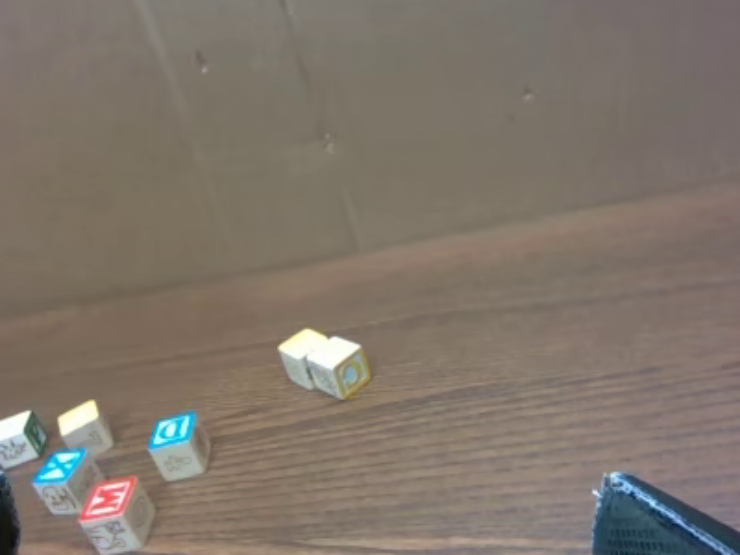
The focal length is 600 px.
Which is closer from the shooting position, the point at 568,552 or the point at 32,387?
the point at 568,552

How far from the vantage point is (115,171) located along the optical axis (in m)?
0.655

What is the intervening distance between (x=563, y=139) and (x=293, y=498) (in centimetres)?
40.0

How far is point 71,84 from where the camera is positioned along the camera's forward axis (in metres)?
0.614

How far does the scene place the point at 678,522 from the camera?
3.13 inches

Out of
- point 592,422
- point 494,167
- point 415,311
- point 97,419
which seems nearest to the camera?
point 592,422

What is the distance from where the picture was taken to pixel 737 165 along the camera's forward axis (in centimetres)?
55.4

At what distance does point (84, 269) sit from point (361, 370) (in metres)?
0.474

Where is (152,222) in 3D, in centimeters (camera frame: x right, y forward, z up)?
(-25.4, 67.8, 6.4)

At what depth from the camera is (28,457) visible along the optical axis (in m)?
0.448

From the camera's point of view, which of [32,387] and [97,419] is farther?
[32,387]

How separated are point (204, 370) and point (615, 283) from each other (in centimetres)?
33.7

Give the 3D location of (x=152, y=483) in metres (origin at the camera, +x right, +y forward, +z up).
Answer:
(-0.148, 0.392, -0.141)

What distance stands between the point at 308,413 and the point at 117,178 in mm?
400

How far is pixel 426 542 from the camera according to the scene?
30.3cm

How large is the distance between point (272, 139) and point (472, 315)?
278 millimetres

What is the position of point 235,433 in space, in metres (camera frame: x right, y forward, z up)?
(-0.097, 0.420, -0.112)

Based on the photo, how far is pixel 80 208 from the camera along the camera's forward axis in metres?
0.686

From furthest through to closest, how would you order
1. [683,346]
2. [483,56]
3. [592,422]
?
[483,56]
[683,346]
[592,422]

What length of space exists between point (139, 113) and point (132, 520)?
43.7 centimetres

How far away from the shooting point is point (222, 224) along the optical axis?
664 mm

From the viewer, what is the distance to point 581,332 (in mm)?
426

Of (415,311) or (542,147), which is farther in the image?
(542,147)
